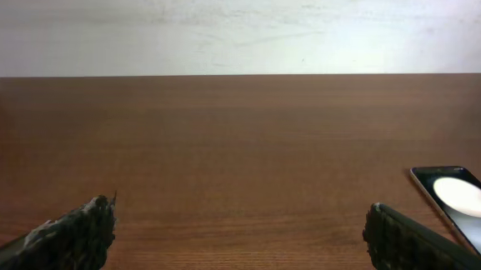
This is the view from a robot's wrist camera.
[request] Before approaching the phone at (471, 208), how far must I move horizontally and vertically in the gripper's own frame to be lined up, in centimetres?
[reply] right: 24.7 and down: 14.2
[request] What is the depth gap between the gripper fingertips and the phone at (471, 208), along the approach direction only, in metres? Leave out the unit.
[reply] 0.149
